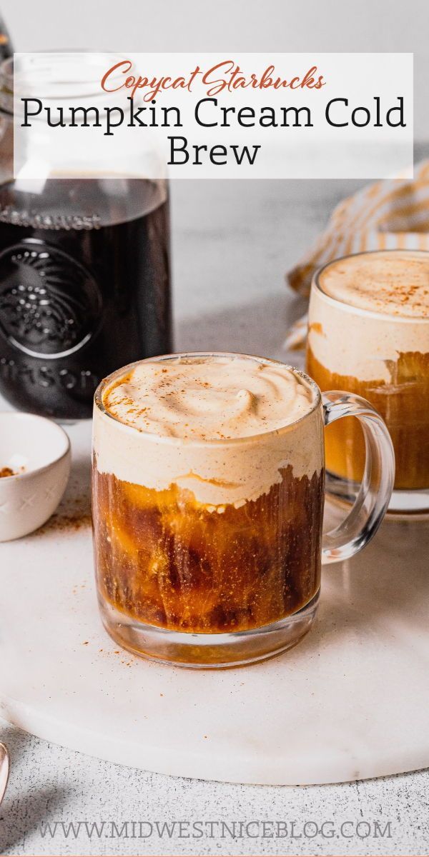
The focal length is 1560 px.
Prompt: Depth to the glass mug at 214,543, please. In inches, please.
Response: About 20.9 inches.

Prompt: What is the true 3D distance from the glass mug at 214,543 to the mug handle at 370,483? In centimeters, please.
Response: About 9.1 centimeters.

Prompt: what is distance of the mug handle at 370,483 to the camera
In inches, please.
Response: About 23.5 inches.

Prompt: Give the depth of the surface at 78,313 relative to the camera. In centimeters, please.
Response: About 72.8 centimeters.

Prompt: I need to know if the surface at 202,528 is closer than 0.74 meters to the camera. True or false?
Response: True.

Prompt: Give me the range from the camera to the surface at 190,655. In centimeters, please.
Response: About 55.4 centimeters.

